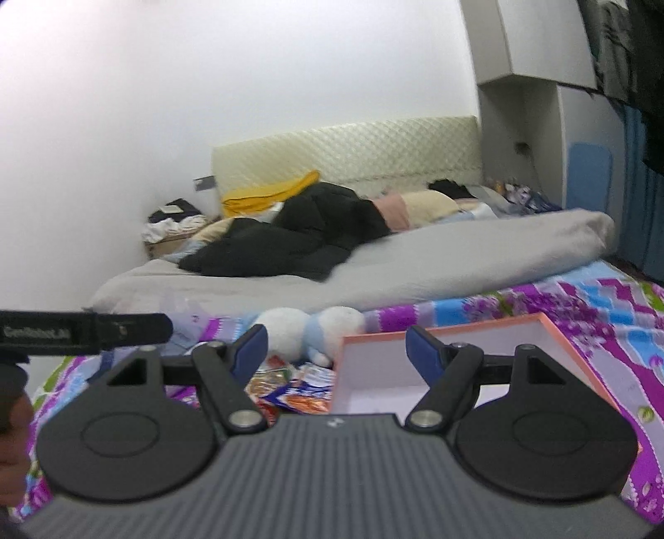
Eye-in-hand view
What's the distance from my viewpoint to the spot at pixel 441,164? approximately 189.1 centimetres
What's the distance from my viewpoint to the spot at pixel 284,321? approximately 56.2 centimetres
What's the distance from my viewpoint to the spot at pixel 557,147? approximately 149.5 centimetres
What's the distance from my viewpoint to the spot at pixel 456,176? approximately 191.1 centimetres
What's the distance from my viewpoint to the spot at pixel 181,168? approximately 202.9 centimetres
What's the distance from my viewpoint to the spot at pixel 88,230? approximately 121.9 centimetres
